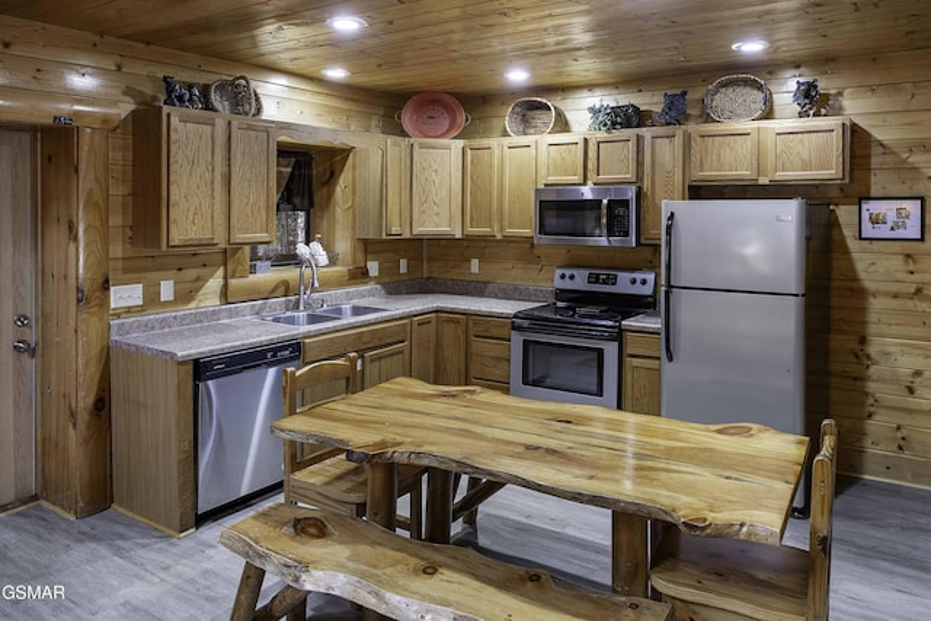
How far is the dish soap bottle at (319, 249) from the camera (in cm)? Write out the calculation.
Edges: (314, 235), (326, 267)
Real size ≈ 21.8 cm
Size in the image = sqrt((326 - 314)^2 + (267 - 235)^2) = 34 px
Focal length ≈ 740 px
Depth = focal length * real size / size in the image = 740 * 21.8 / 34 = 474.5 cm
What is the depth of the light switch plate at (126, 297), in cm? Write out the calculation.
Edges: (110, 296), (143, 296)
Real size ≈ 17.3 cm
Size in the image = 143 - 110 = 33 px
Depth = focal length * real size / size in the image = 740 * 17.3 / 33 = 387.9 cm
